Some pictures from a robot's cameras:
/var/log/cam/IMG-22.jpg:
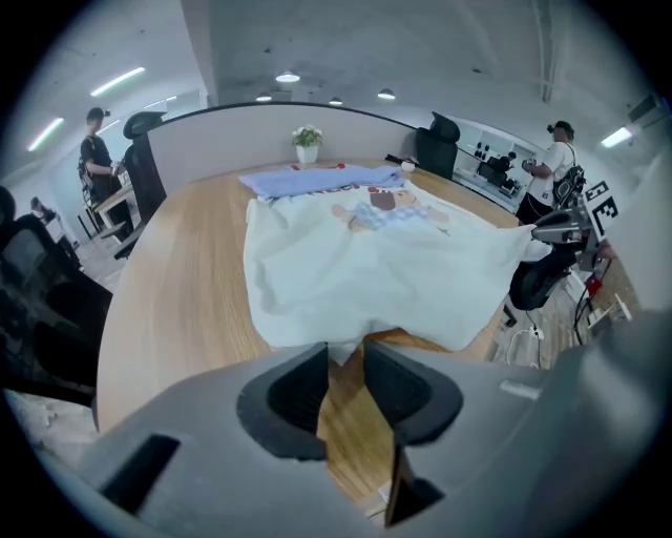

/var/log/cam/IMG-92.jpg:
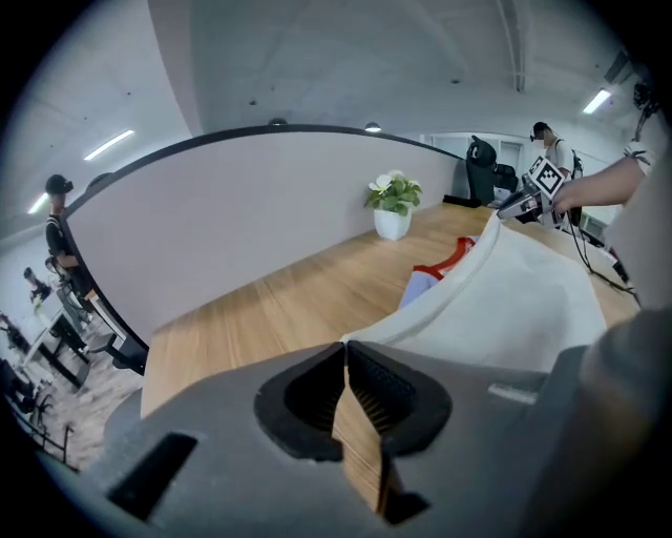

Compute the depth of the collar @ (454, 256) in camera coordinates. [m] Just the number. 0.258
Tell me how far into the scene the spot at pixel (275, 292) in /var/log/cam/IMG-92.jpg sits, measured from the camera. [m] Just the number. 0.234
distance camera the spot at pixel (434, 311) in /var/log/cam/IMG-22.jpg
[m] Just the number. 0.139
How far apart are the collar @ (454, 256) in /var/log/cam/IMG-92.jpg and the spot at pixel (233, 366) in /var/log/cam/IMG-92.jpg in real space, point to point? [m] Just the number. 0.367
